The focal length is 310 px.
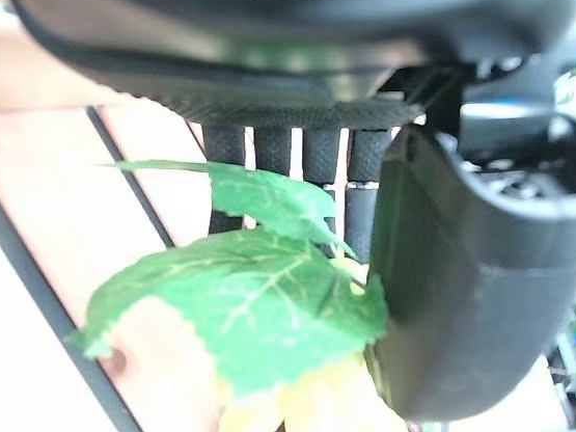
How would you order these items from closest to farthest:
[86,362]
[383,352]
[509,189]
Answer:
[509,189], [383,352], [86,362]

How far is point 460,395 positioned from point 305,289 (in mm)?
37

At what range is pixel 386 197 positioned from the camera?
6.1 cm

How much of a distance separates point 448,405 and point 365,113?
0.209ft

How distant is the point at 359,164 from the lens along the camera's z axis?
0.120 meters

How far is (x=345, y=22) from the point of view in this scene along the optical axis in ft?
0.146

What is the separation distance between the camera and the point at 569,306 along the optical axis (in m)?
0.048

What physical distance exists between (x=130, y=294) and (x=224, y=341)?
0.085 feet

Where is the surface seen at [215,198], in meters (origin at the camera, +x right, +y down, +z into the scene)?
(-0.023, -0.006, 0.101)

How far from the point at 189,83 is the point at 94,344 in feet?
0.178

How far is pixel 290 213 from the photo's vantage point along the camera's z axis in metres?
0.093

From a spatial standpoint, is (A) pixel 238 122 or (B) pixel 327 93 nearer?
(B) pixel 327 93

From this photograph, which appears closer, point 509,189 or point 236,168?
point 509,189

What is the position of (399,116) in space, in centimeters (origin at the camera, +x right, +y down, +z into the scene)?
(2.5, -2.2, 7.1)

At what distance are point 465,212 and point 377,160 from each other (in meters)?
0.076

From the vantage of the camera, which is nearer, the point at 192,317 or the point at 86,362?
the point at 192,317

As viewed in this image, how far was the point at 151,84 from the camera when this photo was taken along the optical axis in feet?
0.197

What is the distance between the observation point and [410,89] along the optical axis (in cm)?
5.8

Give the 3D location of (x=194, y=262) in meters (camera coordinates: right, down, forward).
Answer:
(-0.023, 0.011, 0.079)

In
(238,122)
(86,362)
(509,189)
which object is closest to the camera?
(509,189)

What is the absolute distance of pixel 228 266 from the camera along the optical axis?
0.076m

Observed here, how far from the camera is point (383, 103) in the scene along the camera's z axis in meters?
0.065

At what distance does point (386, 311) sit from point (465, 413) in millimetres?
26
